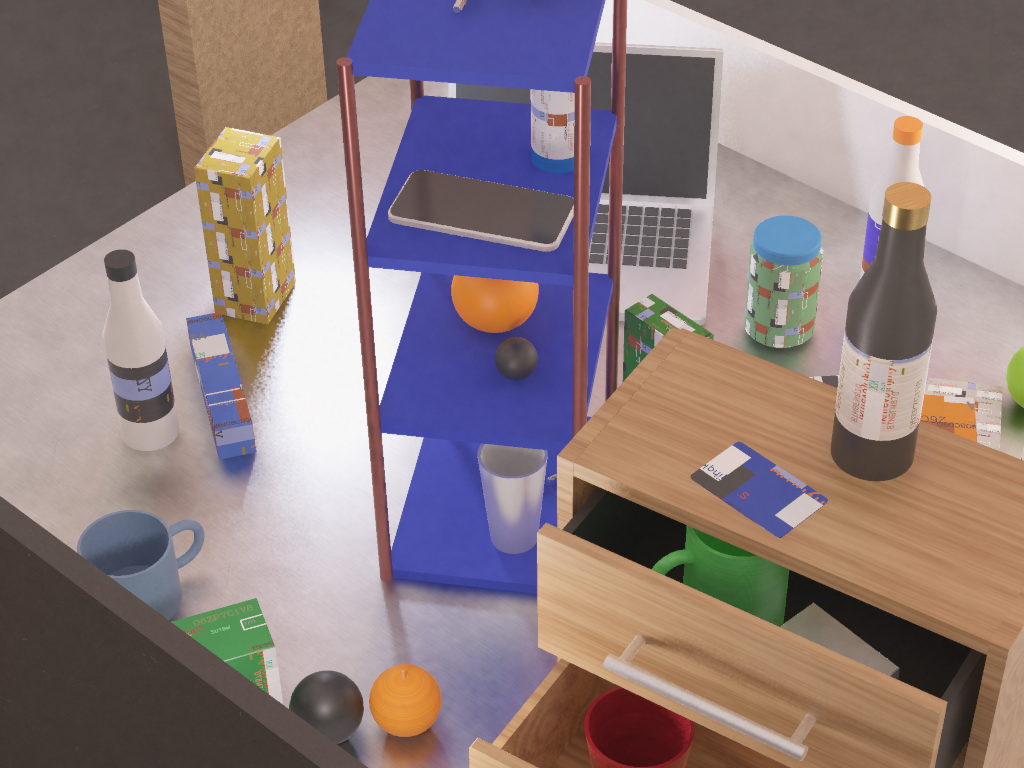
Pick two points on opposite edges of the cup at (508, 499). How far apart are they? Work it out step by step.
Physical size ≈ 5.5 cm
Endpoints: (484, 497), (541, 503)
Apparent size = √((541 - 484)² + (503 - 497)²) = 57 px
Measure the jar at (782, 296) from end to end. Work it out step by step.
Physical size ≈ 14.4 cm
Endpoints: (778, 347), (789, 216)
Apparent size = √((789 - 778)² + (347 - 216)²) = 131 px
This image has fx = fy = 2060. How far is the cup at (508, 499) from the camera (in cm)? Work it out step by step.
Depth = focal length × physical size / apparent size = 2060 × 5.5 / 57 = 198.8 cm
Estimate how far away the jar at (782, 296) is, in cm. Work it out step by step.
Depth = focal length × physical size / apparent size = 2060 × 14.4 / 131 = 226.4 cm
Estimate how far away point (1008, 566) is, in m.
1.407
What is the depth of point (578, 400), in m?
1.798
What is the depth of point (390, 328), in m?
2.281
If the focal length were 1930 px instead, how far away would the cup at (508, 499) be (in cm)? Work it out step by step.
Depth = focal length × physical size / apparent size = 1930 × 5.5 / 57 = 186.2 cm
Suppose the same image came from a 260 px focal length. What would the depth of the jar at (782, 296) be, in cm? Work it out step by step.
Depth = focal length × physical size / apparent size = 260 × 14.4 / 131 = 28.6 cm
